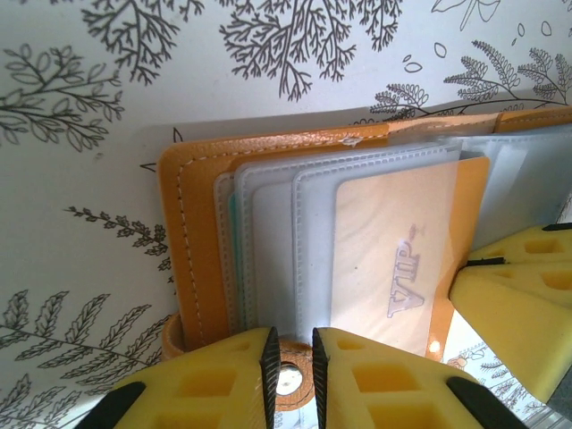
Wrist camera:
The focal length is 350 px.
Prompt: Who is nearer to the camera, the orange credit card @ (393, 250) or the surface at (474, 248)? Tell me briefly.
Response: The orange credit card @ (393, 250) is nearer the lens.

Prompt: distance camera the surface at (557, 395)
Measure in millimetres. Tell me briefly.
Response: It's roughly 99 mm from the lens.

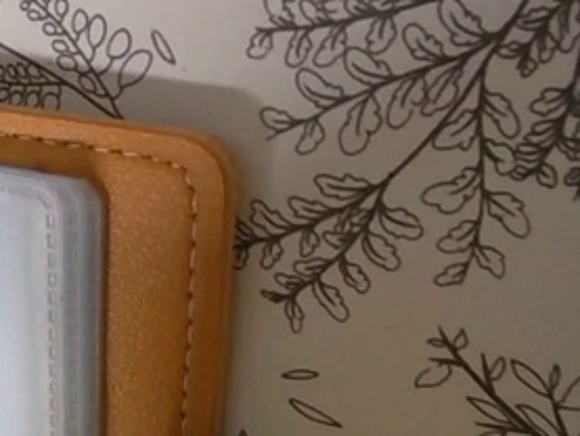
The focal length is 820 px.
Prompt: distance camera the card holder @ (149, 292)
Measure in millimetres. Tell me briefly.
Response: It's roughly 86 mm from the lens.

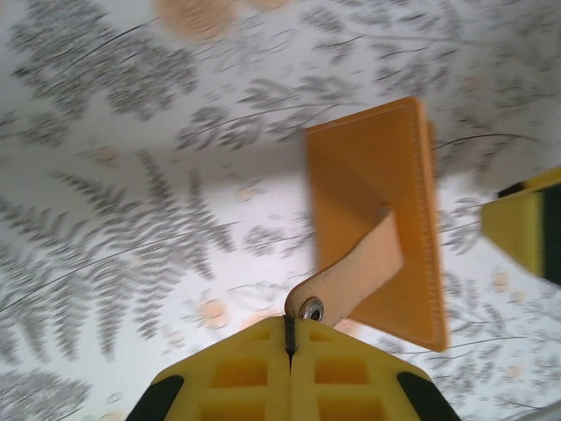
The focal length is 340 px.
Prompt: distance camera the closure strap @ (351, 276)
Measure in millimetres. Tell me briefly.
Response: It's roughly 113 mm from the lens.

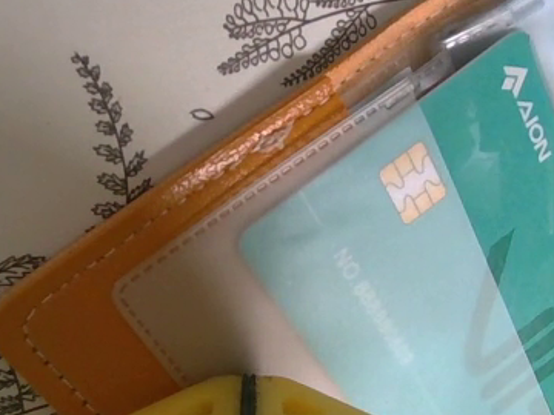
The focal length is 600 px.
Prompt: distance camera the card holder @ (91, 326)
Measure in millimetres. Tell me briefly.
Response: It's roughly 80 mm from the lens.

